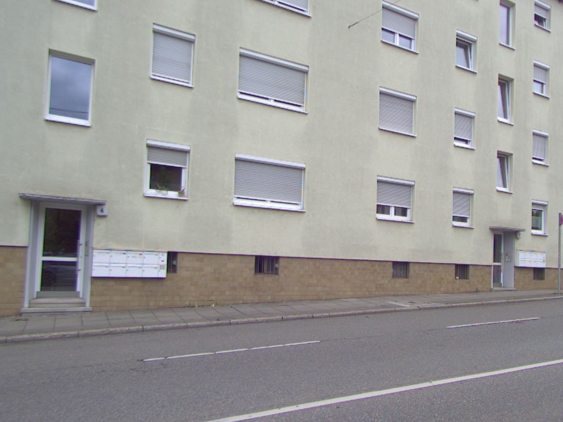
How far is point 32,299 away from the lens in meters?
10.9

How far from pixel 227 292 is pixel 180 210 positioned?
2494 millimetres

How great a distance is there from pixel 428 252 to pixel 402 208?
1.99 meters

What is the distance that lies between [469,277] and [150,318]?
11.9 meters

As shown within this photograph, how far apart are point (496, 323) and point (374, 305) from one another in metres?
3.78

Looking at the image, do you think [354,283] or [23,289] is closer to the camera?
[23,289]

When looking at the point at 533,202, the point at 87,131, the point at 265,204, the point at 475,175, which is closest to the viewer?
the point at 87,131

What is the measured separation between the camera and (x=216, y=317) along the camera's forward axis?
10371 millimetres

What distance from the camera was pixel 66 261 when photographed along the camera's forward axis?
1334 centimetres

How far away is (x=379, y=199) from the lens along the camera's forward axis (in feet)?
50.1

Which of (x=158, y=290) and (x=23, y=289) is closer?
(x=23, y=289)

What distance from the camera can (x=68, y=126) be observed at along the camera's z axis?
11435 millimetres

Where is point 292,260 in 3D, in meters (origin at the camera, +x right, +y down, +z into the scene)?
(0.33, 1.42, 13.64)

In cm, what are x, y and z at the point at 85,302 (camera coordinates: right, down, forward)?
(-463, 212, 1128)

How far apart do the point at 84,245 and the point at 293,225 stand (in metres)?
5.55

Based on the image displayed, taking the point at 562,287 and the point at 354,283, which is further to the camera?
the point at 562,287

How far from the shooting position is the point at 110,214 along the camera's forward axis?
459 inches

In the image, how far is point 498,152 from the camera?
1824cm

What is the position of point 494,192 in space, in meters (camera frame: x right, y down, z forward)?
(8.44, -0.74, 17.48)

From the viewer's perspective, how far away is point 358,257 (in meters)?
14.7

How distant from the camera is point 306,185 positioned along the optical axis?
13974 mm

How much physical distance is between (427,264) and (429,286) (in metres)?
0.79

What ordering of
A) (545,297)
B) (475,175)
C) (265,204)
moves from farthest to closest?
(475,175), (545,297), (265,204)
